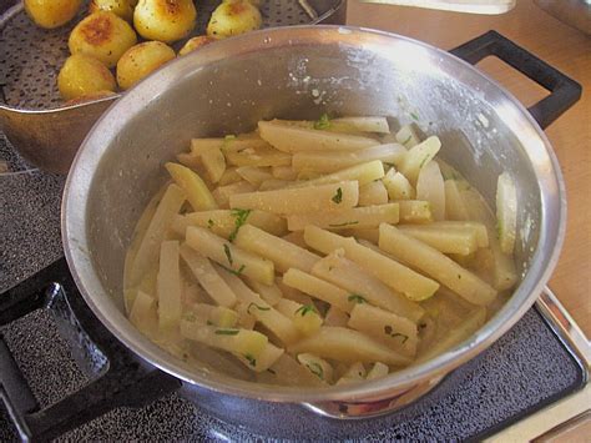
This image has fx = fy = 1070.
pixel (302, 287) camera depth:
20.3 inches
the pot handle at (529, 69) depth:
22.6 inches
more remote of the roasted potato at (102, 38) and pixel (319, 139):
the roasted potato at (102, 38)
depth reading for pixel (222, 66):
22.5 inches
